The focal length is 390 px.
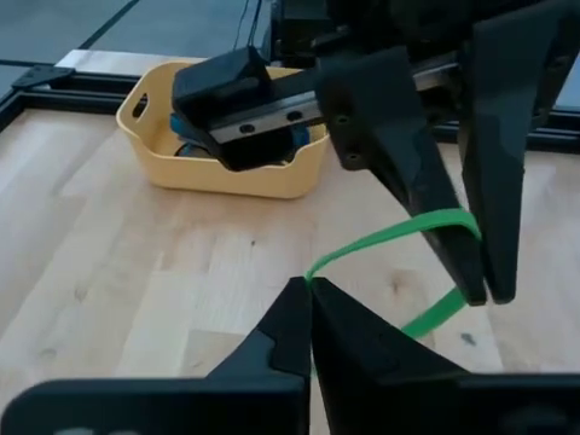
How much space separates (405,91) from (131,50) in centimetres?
288.8

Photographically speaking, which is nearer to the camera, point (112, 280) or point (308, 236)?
point (112, 280)

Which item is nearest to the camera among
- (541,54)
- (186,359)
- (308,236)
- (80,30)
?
(541,54)

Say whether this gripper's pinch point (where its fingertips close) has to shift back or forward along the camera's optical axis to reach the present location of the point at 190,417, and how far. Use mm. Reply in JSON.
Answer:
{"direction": "back", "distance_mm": 75}

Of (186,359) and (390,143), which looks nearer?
(390,143)

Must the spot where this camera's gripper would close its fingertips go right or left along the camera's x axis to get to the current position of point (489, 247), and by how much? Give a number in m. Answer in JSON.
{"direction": "right", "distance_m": 0.052}

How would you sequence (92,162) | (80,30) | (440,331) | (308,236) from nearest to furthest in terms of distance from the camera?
(440,331) < (308,236) < (92,162) < (80,30)

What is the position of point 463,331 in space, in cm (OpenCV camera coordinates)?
(13.5, 8.9, 31.0)

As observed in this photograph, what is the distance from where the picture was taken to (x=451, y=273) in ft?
0.385

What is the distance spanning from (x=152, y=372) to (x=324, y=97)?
23.2 centimetres

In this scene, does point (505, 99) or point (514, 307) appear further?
point (514, 307)

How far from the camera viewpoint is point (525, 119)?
0.117 metres

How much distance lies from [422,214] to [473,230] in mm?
15

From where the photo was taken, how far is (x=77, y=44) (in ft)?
8.534

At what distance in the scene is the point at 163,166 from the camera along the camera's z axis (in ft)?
1.213

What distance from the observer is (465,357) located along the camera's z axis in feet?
0.968

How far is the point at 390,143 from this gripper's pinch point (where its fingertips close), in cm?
5.4

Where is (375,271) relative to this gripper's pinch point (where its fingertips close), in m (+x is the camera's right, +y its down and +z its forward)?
(0.070, 0.027, 0.236)

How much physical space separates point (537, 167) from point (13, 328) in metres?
0.546

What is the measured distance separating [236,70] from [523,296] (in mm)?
314

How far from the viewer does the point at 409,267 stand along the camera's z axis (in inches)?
13.83

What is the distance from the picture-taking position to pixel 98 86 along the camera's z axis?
517mm

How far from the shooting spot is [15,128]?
1.518ft

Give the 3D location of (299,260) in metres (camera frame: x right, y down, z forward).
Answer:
(0.008, 0.038, 0.349)

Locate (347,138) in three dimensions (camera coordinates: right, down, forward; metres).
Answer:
(0.021, -0.029, 0.146)

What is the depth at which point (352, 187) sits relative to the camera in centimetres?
42.1

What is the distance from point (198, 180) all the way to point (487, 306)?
28.0cm
